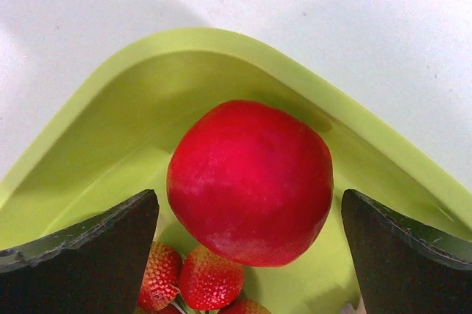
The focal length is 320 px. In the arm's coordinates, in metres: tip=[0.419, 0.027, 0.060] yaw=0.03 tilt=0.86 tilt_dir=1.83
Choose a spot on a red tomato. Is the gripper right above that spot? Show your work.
Red tomato: pixel (249, 161)
Where the gripper would land: (249, 198)
Gap right in the picture ≈ 0.007 m
Gap up in the picture ≈ 0.019 m
Picture right, in the arm's axes = (cos(yaw), sin(yaw)) = (cos(0.03), sin(0.03)) = (1.000, 0.030)
Picture up, in the arm's axes = (-sin(yaw), cos(yaw)) = (-0.030, 1.000)
Move = gap right × picture right + gap up × picture up = 0.007 × (1.000, 0.030) + 0.019 × (-0.030, 1.000) = (0.006, 0.019) m
New position = tip + move = (0.419, 0.027) + (0.006, 0.019) = (0.425, 0.046) m
Length of the move = √(0.006² + 0.019²) = 0.01992 m
Lined up (within 0.02 m)? 0.01992 < 0.02, so yes
